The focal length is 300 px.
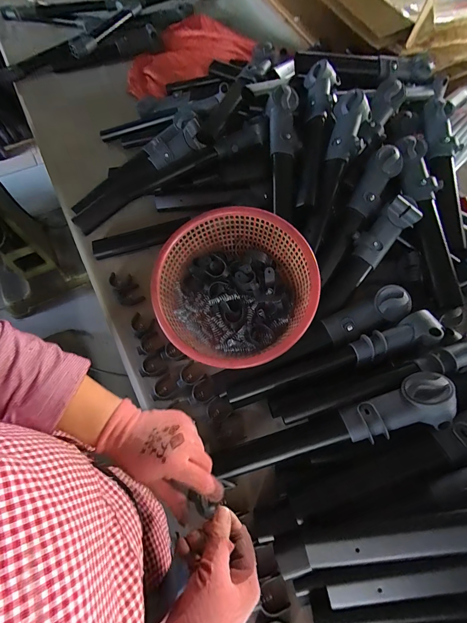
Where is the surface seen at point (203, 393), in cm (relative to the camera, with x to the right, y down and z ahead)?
(-5.7, 15.3, 56.3)

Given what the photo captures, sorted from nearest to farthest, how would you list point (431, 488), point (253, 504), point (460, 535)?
point (460, 535) < point (431, 488) < point (253, 504)

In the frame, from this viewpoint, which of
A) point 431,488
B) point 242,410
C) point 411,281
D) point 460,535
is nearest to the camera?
point 460,535

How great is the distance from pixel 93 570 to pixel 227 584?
0.473 feet

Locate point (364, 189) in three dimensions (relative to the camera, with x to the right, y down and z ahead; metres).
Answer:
(0.280, -0.262, 0.644)

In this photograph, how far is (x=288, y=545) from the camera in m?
0.423

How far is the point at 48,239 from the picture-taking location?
52.82 inches

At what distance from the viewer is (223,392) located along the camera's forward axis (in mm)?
552

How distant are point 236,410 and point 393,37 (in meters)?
1.110

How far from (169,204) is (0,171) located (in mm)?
1800

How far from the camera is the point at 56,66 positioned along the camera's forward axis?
1011 mm

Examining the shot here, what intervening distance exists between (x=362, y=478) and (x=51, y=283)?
4.782 feet

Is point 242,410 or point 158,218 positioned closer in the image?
point 242,410

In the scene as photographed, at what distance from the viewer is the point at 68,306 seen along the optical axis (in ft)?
4.726

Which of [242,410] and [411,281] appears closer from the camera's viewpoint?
[242,410]

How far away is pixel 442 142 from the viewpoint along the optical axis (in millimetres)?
686

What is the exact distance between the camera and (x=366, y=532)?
38.4 cm

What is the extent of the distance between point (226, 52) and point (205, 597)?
1430mm

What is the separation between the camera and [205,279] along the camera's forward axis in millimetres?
645

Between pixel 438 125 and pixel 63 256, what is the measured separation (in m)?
1.425

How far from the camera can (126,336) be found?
64.4 cm

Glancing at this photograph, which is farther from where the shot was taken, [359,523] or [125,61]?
[125,61]

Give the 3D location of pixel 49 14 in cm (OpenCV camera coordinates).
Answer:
(-67.1, -108.3, 109.6)
